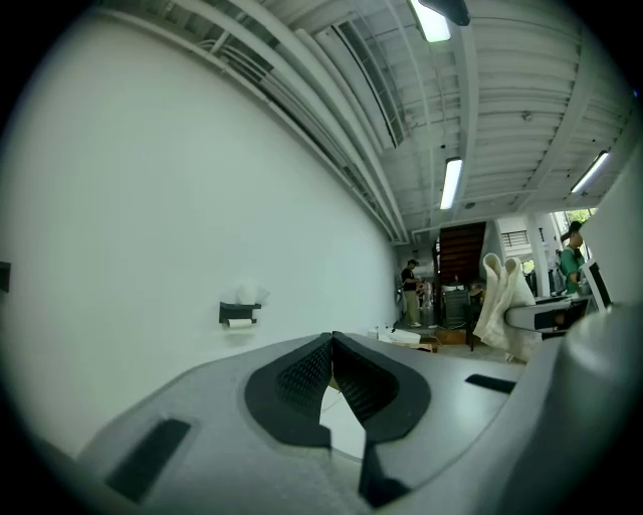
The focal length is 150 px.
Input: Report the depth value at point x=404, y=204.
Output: 2.687 m
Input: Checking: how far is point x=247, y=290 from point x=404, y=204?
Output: 3.039 m
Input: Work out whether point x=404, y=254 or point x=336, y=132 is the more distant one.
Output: Point x=404, y=254
